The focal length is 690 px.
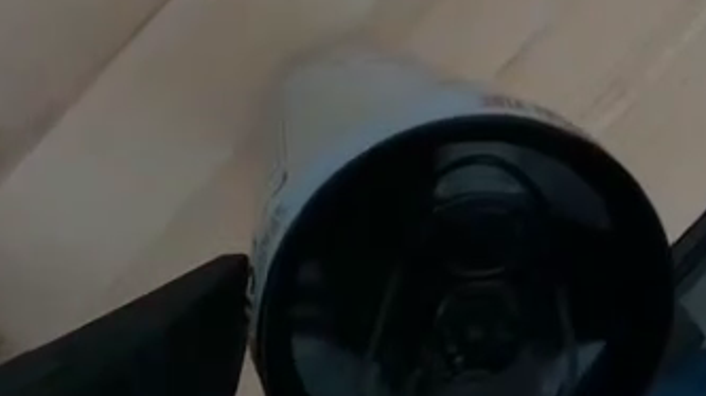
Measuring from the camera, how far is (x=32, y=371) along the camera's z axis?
70 millimetres

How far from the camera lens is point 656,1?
0.777 feet

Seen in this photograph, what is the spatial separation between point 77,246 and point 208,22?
8.7cm

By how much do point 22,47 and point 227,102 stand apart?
6.2 centimetres

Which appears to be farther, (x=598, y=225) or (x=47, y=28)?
(x=47, y=28)

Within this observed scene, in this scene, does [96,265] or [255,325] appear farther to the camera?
[96,265]

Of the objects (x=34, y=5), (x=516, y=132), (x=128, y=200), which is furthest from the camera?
(x=128, y=200)

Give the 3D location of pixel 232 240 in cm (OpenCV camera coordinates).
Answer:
(-4.1, 1.4, 24.6)

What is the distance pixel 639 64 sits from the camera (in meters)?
0.243

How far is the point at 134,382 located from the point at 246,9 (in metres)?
0.168

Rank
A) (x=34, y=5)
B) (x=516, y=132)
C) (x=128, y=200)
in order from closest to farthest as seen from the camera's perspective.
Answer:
(x=516, y=132), (x=34, y=5), (x=128, y=200)

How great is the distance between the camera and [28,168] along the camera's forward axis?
23.2cm

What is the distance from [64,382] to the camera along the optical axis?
68 millimetres

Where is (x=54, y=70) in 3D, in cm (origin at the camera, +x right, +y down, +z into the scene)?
(-9.1, -4.0, 22.4)

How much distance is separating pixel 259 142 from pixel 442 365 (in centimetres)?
15.4

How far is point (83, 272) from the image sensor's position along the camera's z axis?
24.4 cm

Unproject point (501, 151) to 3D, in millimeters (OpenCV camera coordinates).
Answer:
(19, -6, 86)

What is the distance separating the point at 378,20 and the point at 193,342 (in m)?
0.163

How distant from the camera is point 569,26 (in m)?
0.237

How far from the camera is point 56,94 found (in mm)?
226

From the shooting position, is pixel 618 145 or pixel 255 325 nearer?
pixel 255 325

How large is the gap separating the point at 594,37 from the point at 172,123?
15.0 centimetres

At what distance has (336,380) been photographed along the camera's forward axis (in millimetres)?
94
